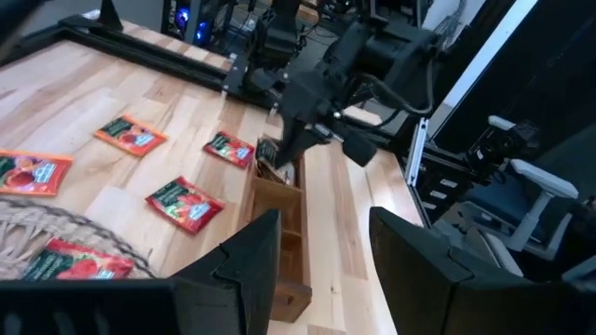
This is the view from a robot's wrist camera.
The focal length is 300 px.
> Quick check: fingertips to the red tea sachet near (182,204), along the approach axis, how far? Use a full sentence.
The approach-axis offset between the TCP and the red tea sachet near (182,204) is 244 mm.
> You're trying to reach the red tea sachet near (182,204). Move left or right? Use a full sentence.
Aligning the TCP with the red tea sachet near (182,204) requires a shift to the left.
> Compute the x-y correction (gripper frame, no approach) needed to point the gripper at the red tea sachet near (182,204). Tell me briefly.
Shift 158 mm left and 114 mm down.
